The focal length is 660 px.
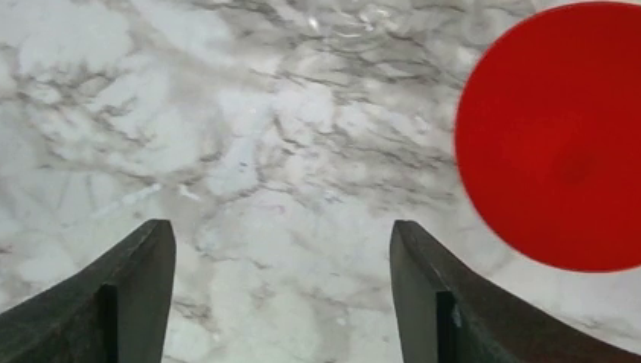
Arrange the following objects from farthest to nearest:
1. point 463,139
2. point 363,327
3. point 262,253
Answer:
point 262,253 → point 363,327 → point 463,139

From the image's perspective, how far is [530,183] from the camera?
27.8 centimetres

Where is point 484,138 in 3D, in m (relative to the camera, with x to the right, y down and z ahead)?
(0.057, -0.015, 0.231)

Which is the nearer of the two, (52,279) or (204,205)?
(204,205)

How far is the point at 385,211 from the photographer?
1.273ft

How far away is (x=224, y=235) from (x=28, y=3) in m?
0.25

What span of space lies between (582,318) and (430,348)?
0.27m

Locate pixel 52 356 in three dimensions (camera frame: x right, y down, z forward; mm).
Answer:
(-32, 21, 80)

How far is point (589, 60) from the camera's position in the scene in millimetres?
228

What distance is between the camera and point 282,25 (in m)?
0.42

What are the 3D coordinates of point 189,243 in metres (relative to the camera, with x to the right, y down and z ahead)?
(-0.085, 0.040, 0.428)

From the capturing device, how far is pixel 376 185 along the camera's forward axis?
1.283 feet

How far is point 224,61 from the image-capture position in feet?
1.42

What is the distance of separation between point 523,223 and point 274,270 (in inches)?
8.20

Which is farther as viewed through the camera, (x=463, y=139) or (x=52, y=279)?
(x=52, y=279)

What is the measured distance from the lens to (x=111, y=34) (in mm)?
465

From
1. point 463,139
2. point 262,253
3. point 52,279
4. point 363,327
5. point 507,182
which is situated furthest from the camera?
point 52,279

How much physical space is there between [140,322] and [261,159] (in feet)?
0.99

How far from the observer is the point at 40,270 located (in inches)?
18.31

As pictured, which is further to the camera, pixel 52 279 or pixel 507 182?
pixel 52 279

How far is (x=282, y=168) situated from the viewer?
0.41 meters

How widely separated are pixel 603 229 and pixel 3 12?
46.8cm

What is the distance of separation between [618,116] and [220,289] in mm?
259
